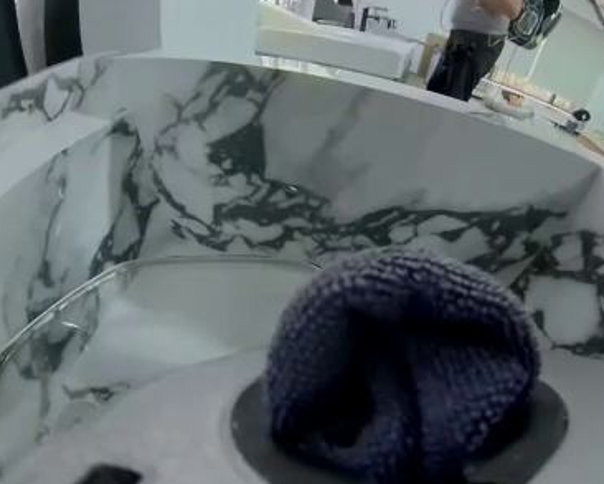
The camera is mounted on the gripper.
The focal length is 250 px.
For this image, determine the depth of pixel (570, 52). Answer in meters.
1.709 meters
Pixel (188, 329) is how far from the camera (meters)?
0.201 meters
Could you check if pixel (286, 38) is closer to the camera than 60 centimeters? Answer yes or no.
Yes
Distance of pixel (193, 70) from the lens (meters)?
0.130 meters
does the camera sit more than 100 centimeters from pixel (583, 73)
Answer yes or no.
Yes
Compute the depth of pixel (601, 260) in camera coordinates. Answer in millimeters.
65 millimeters
